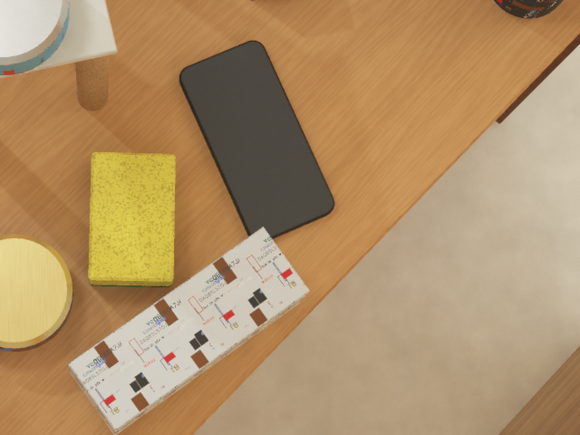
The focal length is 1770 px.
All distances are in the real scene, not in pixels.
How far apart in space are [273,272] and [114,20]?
253 mm

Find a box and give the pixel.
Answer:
[188,331]

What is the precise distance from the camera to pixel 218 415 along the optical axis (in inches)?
85.90

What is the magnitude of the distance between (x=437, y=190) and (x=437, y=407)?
275 mm

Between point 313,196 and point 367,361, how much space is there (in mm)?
874

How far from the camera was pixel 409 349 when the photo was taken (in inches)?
87.41

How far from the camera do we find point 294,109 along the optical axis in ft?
4.536

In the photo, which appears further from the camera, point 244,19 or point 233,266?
point 244,19

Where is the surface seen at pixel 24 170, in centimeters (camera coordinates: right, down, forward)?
(-20.2, -3.6, 135.2)

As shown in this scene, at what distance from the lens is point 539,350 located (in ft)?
7.340

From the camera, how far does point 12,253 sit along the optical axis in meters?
1.306

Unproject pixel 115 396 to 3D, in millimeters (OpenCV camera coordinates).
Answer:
(-123, 126, 1247)

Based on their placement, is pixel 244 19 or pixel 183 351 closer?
pixel 183 351

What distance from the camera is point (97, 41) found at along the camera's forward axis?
1.164 m

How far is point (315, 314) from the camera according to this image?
2.215 meters

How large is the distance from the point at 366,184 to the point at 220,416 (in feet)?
2.821

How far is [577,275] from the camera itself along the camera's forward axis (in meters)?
2.258
